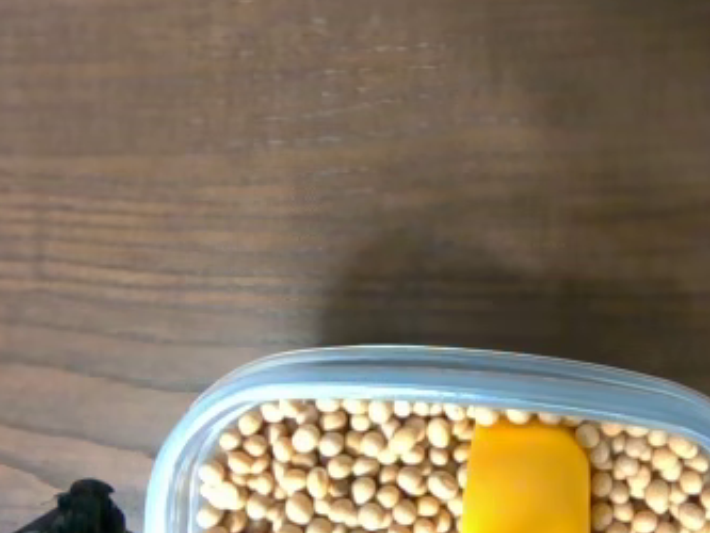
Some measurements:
How far away does the surface at (x=197, y=461) sit from the point where this was shot? Measure in inches. Roughly is fine. 7 inches
what depth is the surface at (x=531, y=216) at
Measure in inches. Roughly is fine. 9 inches
If I'm looking through this camera, how far away is the surface at (x=84, y=453)? Measure in inches. Roughly is fine. 11 inches
What's the range from the camera to the surface at (x=514, y=26)? Measure in inches. Roughly is fine. 9 inches
How far is the surface at (x=35, y=305) from the surface at (x=514, y=26)? Measure in inches. Roughly is fine. 8 inches
Depth reading at the surface at (x=201, y=357)? Measure in inches. Roughly is fine. 10 inches
What's the depth to the surface at (x=137, y=233)? Measure in inches. Roughly is fine. 10 inches
The surface at (x=201, y=357) is how far from the surface at (x=531, y=216)? Measure in inches. Roughly is fine. 5 inches
